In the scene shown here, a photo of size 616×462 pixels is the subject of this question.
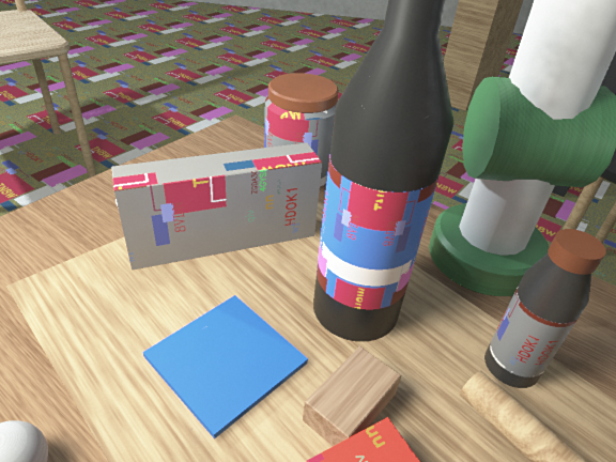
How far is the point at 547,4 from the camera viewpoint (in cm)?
33.3

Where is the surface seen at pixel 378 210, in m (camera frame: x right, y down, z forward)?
(0.045, -0.014, 0.311)

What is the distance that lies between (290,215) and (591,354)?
0.951ft

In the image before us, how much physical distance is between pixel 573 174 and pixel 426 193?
15.1 cm

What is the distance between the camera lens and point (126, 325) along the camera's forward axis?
391 mm

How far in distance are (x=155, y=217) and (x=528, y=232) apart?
1.095ft

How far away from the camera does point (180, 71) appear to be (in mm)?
2480

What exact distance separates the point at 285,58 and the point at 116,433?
2663mm

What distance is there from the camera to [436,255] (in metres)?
0.470

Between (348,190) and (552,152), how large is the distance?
17.2 centimetres

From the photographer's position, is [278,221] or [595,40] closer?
[595,40]

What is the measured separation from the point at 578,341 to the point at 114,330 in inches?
15.42

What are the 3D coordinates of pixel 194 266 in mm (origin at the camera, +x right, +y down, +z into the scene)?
(-108, 34, 450)

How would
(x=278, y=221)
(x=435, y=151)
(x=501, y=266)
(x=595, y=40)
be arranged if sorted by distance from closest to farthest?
(x=435, y=151) → (x=595, y=40) → (x=501, y=266) → (x=278, y=221)

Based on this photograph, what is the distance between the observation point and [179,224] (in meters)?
0.427

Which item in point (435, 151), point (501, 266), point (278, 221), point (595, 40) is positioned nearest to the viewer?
point (435, 151)

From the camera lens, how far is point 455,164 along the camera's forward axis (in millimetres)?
1929

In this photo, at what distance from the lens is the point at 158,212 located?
41.1cm

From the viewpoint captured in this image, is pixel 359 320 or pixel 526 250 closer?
pixel 359 320

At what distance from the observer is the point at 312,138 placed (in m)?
0.512

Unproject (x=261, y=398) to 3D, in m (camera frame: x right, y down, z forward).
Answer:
(-0.034, 0.121, 0.346)

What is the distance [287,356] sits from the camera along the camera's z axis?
0.372 m
